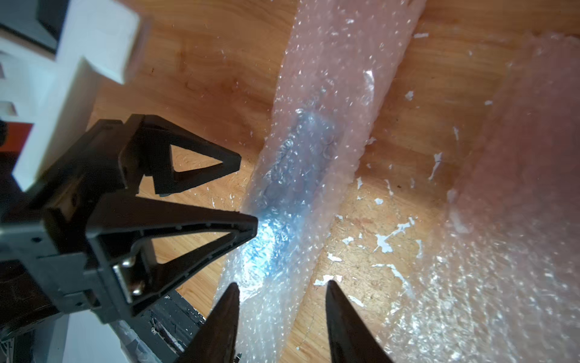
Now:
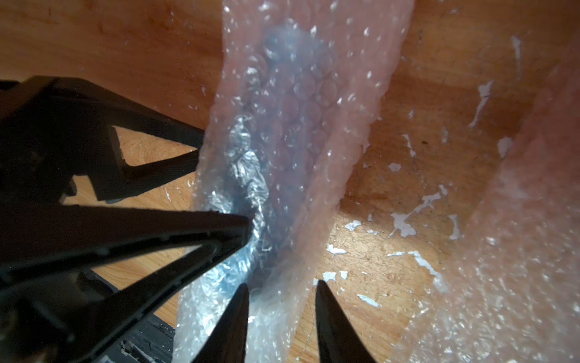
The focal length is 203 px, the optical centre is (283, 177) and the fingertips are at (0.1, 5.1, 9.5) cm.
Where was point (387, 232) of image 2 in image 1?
[372, 247]
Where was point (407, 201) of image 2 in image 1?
[387, 226]
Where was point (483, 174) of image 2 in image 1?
[438, 212]
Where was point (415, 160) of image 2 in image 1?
[392, 198]
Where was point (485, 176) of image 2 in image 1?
[439, 214]
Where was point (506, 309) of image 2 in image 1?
[452, 312]
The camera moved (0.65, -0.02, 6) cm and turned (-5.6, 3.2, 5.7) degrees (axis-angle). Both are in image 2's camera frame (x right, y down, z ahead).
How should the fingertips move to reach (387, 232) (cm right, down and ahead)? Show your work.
Match in image 1: (372, 247)
Lens distortion: small
Without the rotation = (372, 247) rotated by (5.6, -3.2, -5.7) degrees = (362, 216)
Shift in x = 362 - 387 = -25 px
Pixels from centre = 362 - 283 = 79 px
Depth = (focal length × move right - pixels from centre × move ahead) / shift = (203 × 0.65 - 79 × 6) / (-25) = (131.95 - 474) / (-25) = -342.05 / (-25) = 13.7 cm
Right of the camera ≈ 7.0 cm
Down from the camera ≈ 3.5 cm
Offset = (right, down, depth) - fingertips = (7.0, 3.5, 13.7) - (0.1, 5.1, 9.5) = (6.9, -1.6, 4.2) cm
Is that point where the fingertips would close? no
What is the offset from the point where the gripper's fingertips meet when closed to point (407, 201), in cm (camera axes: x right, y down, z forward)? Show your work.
Match in image 1: (387, 226)
Lens distortion: small
Without the rotation = (387, 226) rotated by (5.6, -3.2, -5.7) degrees = (375, 195)
Shift in x = 375 - 407 = -32 px
Pixels from centre = 375 - 283 = 92 px
Depth = (focal length × move right - pixels from centre × move ahead) / shift = (203 × 0.65 - 92 × 6) / (-32) = (131.95 - 552) / (-32) = -420.05 / (-32) = 13.1 cm
Right of the camera = (x - centre x) × depth / focal length = (407 - 283) × 13.1 / 203 = 8.0 cm
Down from the camera = (y - centre y) × depth / focal length = (201 - 177) × 13.1 / 203 = 1.5 cm
Offset = (right, down, depth) - fingertips = (8.0, 1.5, 13.1) - (0.1, 5.1, 9.5) = (7.9, -3.6, 3.6) cm
Is that point where the fingertips would close? no
